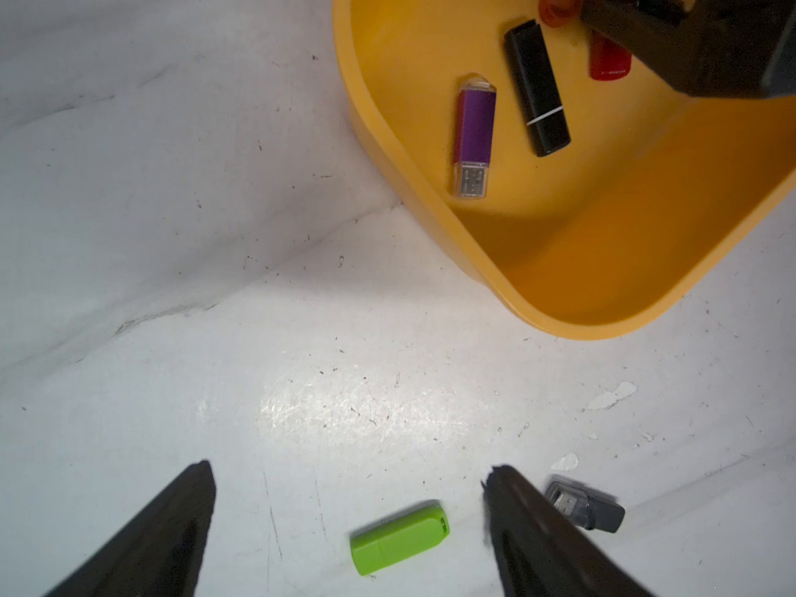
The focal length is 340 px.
(1) pointing at the purple flash drive at pixel <473, 123>: required horizontal and vertical move
Use cm.
Solution: right by 5.6 and up by 8.4
(2) How much further along its pointing direction must the tool tip go to reach the level of the shallow yellow plastic storage box at pixel <610, 289>? Use cm.
Solution: 6.4
(3) Determine the displacement, expressed in the gripper frame, that brings the fingertips to the lime-green plastic flash drive at pixel <398, 541>. Use cm.
Solution: right by 2.4, down by 11.8 and forward by 5.0
(4) What distance along the pointing axis separates the jaws from the purple flash drive at pixel <473, 123>? Use cm.
Solution: 11.4
(5) Work out how far left or right the black plastic flash drive at pixel <538, 88> is from the claw. Use cm.
Solution: right by 8.7
(6) Tell me the sideways offset of the shallow yellow plastic storage box at pixel <610, 289> relative to the end effector. Use cm.
Solution: right by 10.7
(7) Would moving the gripper 7 centimetres in its pointing direction leave it still before the black plastic flash drive at pixel <538, 88>? Write 1 for yes and 0 for no.
Solution: 1
